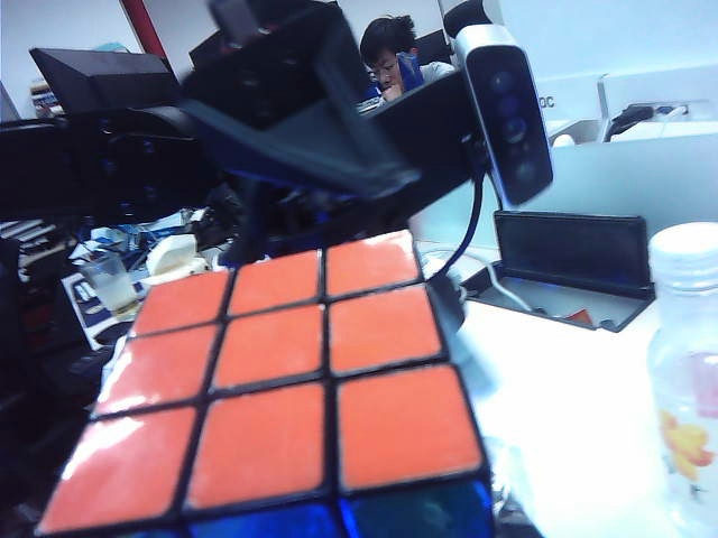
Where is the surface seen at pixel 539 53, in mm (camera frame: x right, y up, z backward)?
(299, 370, -884)

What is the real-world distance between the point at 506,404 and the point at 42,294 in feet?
9.382

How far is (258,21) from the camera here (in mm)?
178

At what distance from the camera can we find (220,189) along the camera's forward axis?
28.0 cm

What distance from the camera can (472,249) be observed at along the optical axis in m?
0.889

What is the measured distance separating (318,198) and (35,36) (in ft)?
12.623

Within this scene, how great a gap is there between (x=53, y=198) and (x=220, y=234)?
1.136m

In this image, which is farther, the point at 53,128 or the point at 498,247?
the point at 498,247

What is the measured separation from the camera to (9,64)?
122.64 inches

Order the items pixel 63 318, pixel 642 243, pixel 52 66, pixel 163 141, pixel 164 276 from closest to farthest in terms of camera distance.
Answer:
1. pixel 163 141
2. pixel 642 243
3. pixel 52 66
4. pixel 164 276
5. pixel 63 318

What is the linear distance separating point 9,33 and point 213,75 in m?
3.854

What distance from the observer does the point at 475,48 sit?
197 mm

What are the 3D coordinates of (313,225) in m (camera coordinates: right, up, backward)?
(-0.021, 0.017, -0.211)

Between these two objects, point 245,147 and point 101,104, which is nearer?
point 245,147

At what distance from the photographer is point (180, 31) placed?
12.015 ft

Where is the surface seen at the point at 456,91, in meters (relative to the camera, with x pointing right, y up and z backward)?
(0.037, 0.073, -0.211)

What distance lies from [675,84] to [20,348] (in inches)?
68.69

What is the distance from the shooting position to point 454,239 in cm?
94.0

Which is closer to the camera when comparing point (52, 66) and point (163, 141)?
point (163, 141)

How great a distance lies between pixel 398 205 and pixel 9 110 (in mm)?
3796

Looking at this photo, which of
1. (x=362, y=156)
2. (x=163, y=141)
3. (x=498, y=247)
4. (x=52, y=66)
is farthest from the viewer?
(x=52, y=66)

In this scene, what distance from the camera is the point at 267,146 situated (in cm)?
15.4

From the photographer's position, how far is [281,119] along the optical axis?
0.179 meters
